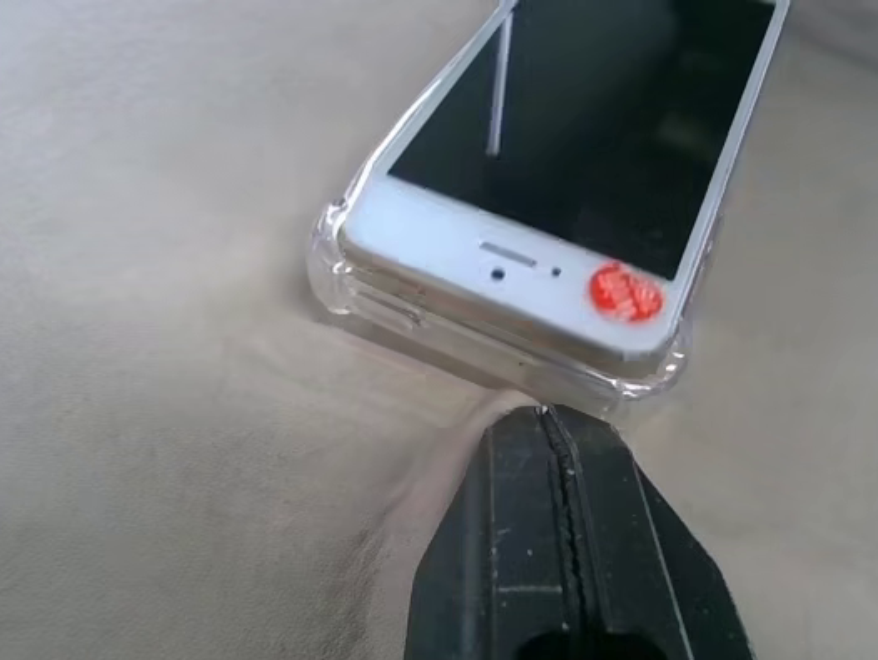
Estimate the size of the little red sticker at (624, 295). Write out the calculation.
Actual size ≈ 1.2 cm
Opposite edges: (591, 277), (657, 314)
Size in pixels = √((657 - 591)² + (314 - 277)²) = 76 px
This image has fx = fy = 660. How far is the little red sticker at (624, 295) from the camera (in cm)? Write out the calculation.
Distance from the camera = focal length · actual size / size in pixels = 660 · 1.2 / 76 = 10.4 cm
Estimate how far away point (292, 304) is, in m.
0.116
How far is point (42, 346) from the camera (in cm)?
10.5
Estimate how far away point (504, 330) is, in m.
0.104
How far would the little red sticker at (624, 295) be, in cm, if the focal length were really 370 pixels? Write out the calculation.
Distance from the camera = focal length · actual size / size in pixels = 370 · 1.2 / 76 = 5.8 cm
